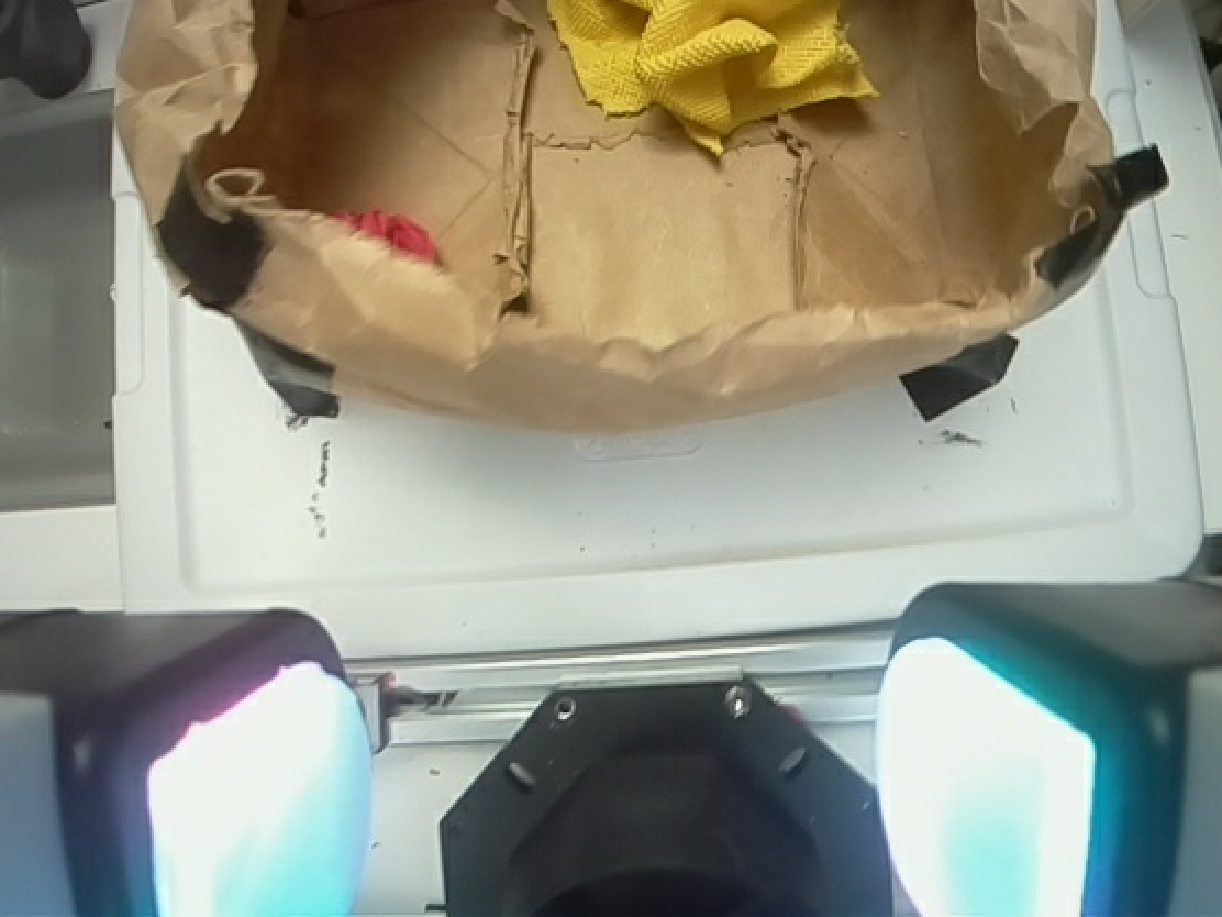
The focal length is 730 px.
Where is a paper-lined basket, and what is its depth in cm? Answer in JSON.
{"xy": [649, 379], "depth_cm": 14.3}
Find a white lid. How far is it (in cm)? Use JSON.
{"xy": [649, 524], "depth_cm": 26.8}
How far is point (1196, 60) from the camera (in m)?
0.269
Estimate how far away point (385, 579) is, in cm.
27.2
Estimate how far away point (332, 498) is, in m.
0.276
